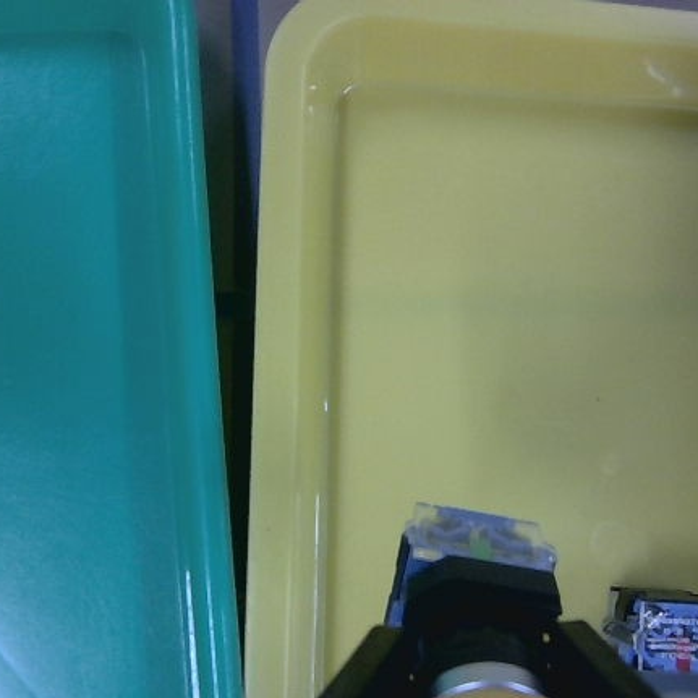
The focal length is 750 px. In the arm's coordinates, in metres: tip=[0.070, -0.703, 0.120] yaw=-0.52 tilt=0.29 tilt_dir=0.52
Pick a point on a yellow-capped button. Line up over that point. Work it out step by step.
Yellow-capped button: at (475, 648)
Spot straight below the gripper: (409, 593)
Error right in the picture ≈ -0.004 m
Error up in the picture ≈ 0.007 m (measured in the arm's xy plane; from this camera angle, the point appears below the landing spot)
Picture right, in the arm's axes = (cos(yaw), sin(yaw)) = (cos(-0.52), sin(-0.52)) = (0.868, -0.497)
Picture up, in the arm's axes = (-sin(yaw), cos(yaw)) = (0.497, 0.868)
Move = error right · picture right + error up · picture up = -0.004 · (0.868, -0.497) + 0.007 · (0.497, 0.868) = (0.000, 0.008) m
New position = tip + move = (0.070, -0.703) + (0.000, 0.008) = (0.070, -0.695) m
Length of the move = √(0.000² + 0.008²) = 0.008 m
Lined up before moving (within 0.02 m)? 0.008 < 0.02, so yes
